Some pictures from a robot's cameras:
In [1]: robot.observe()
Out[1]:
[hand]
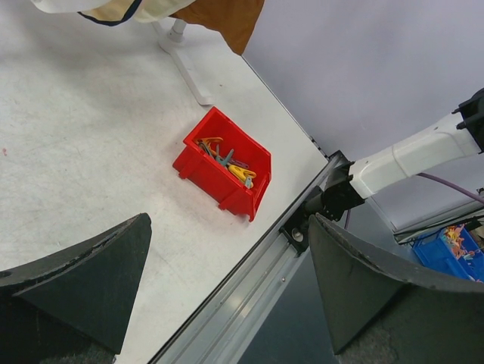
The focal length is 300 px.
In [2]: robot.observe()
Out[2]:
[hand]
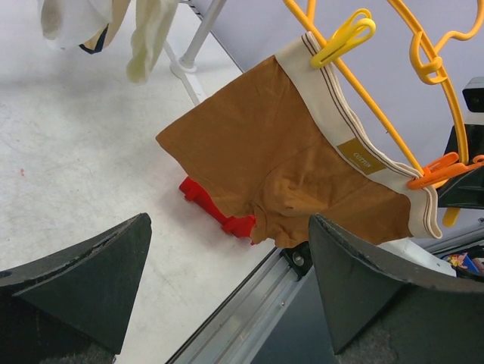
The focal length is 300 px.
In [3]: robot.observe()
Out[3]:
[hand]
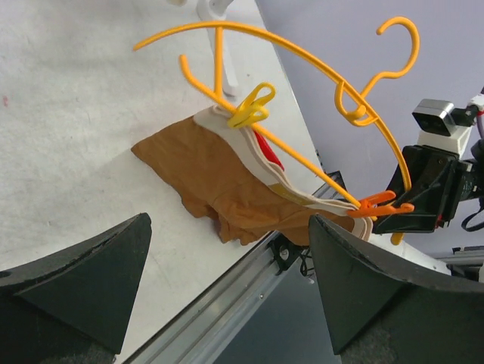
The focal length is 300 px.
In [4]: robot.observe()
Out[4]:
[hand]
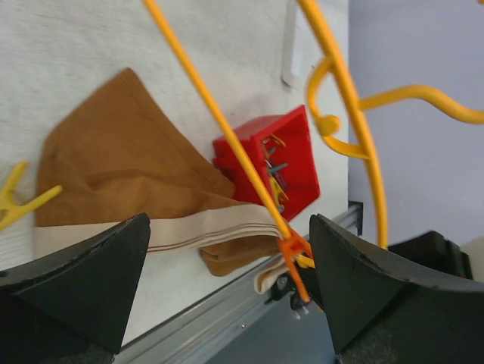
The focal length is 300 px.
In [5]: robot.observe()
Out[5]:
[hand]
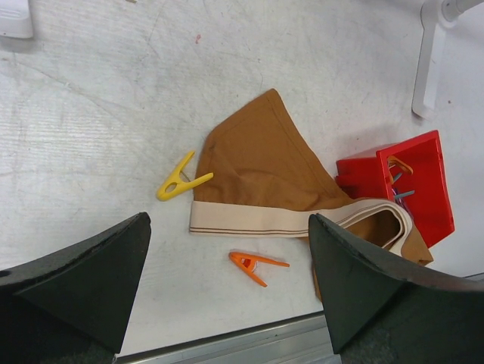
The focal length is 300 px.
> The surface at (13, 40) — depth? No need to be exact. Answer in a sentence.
That's 24 centimetres.
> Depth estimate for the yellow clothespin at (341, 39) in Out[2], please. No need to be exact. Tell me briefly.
About 24 centimetres.
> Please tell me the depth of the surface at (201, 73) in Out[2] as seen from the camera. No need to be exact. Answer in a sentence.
That's 75 centimetres.
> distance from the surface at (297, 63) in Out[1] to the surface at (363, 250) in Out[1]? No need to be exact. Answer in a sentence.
That's roughly 84 centimetres.
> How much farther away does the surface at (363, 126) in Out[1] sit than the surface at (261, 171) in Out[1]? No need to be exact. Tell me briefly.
23 centimetres farther.
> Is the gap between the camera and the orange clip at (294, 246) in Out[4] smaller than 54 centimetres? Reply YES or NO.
YES.
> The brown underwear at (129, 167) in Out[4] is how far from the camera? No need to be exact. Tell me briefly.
Somewhere near 29 centimetres.
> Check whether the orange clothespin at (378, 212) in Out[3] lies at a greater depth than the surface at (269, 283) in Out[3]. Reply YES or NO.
NO.
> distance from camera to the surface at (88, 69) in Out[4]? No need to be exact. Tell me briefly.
Roughly 26 centimetres.
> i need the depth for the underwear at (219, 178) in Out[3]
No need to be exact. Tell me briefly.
36 centimetres from the camera.
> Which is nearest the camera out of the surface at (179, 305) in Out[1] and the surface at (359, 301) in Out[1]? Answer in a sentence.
That would be the surface at (359, 301) in Out[1].
